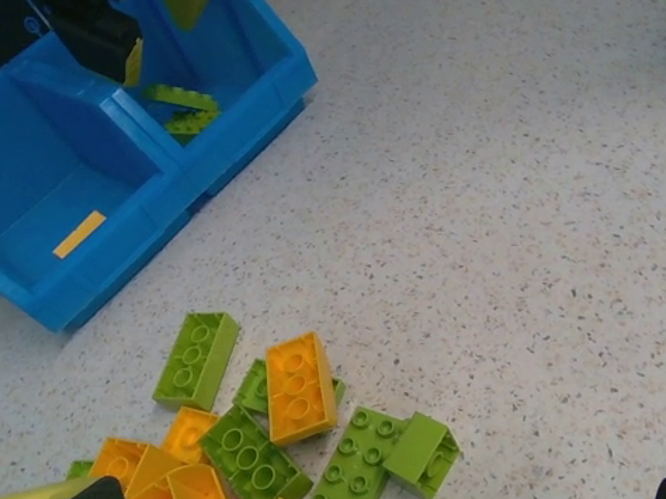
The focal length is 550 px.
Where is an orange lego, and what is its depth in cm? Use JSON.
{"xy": [301, 387], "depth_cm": 30.1}
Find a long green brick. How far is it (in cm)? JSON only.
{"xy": [354, 478], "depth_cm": 27.9}
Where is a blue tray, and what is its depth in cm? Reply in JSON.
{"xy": [48, 146], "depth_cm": 54.3}
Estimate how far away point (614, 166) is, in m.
0.361
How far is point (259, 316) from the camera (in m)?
0.380
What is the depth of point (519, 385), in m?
0.295
